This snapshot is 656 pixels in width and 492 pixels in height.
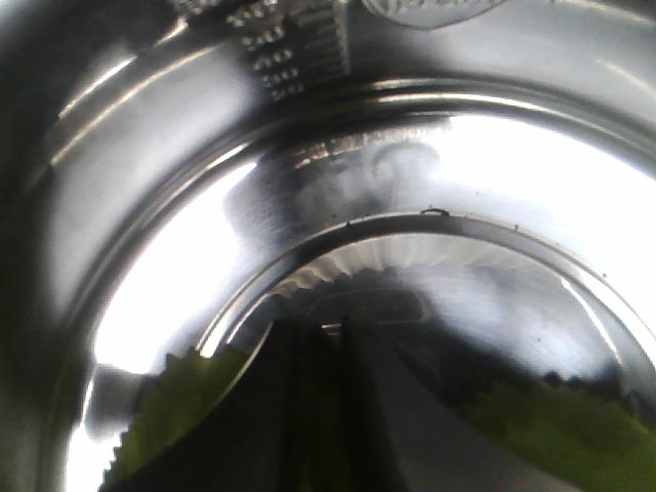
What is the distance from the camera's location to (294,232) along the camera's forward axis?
12.7 centimetres

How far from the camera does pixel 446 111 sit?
123 millimetres

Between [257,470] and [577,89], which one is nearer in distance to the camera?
[257,470]

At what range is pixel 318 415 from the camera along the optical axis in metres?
0.110

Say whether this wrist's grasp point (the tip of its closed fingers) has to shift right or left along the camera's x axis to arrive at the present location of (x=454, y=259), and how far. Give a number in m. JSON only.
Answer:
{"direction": "right", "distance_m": 0.034}

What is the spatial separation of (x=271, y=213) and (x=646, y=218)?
0.289ft

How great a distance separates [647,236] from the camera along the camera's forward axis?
118 mm

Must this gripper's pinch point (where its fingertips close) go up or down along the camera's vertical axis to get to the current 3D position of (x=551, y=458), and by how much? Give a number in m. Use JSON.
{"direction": "down", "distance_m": 0.019}

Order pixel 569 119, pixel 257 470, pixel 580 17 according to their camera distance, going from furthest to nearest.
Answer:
pixel 569 119, pixel 580 17, pixel 257 470

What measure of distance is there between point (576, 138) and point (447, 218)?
35mm

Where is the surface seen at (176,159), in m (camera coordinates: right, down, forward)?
(-0.033, -0.016, 0.122)

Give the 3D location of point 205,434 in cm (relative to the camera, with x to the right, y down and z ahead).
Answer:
(-1.6, 2.9, 7.2)

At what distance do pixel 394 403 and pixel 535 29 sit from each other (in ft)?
0.263

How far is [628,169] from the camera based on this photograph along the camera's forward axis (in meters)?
0.119

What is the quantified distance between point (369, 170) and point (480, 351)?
50 mm

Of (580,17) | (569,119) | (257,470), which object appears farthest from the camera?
(569,119)

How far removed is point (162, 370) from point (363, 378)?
0.058 meters

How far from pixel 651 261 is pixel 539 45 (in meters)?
0.056

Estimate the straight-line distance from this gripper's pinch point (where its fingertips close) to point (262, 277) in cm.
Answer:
2.3

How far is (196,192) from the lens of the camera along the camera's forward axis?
12.6cm

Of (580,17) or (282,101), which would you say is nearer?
(580,17)

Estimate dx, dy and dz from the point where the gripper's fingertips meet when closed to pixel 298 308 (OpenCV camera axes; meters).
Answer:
(-0.005, -0.009, 0.006)

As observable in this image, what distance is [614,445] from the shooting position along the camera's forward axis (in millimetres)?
107

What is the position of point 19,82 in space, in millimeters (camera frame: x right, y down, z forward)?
(-51, -25, 88)

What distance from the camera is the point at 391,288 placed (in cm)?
12.4

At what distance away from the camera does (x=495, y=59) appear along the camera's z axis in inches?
4.48
